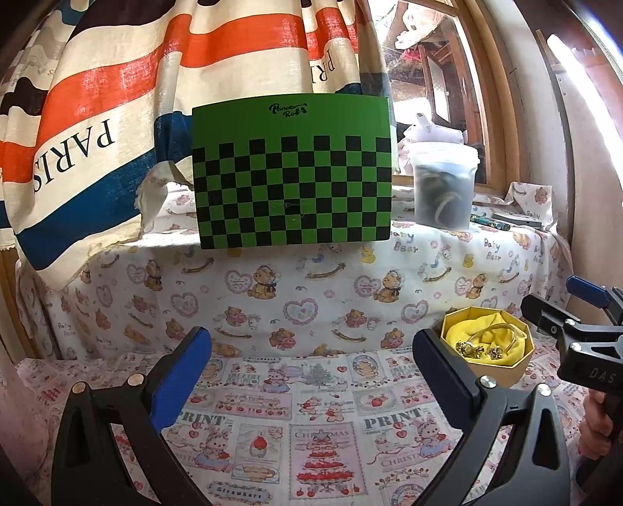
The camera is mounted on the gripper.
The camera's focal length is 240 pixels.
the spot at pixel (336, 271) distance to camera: 235 mm
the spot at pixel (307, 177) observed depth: 185 mm
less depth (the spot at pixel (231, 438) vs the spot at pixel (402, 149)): the spot at pixel (231, 438)
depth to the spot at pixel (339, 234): 203 mm
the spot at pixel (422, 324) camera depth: 261 mm
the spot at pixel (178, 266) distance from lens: 225 mm
